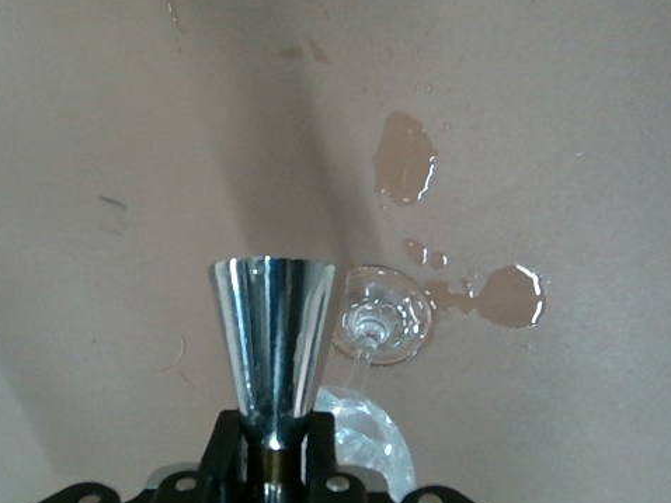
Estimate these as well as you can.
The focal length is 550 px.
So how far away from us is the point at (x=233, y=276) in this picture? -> 0.141 metres
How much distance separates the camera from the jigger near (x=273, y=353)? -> 0.140 metres
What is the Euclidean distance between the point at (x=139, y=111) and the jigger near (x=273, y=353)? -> 0.236 metres
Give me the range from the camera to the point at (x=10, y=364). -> 0.438 metres
